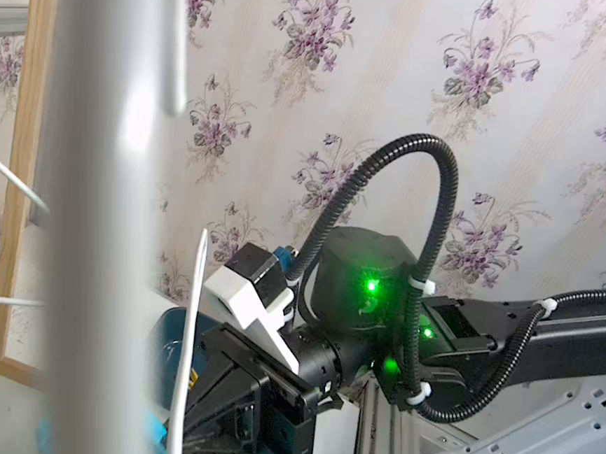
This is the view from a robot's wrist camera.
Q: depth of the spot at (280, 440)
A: about 33.7 centimeters
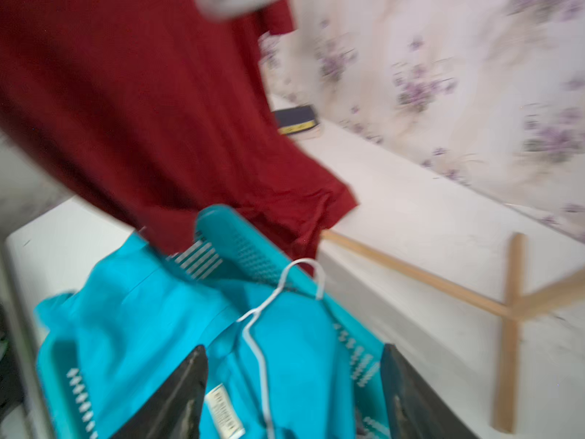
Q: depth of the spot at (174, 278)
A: about 29.1 centimeters
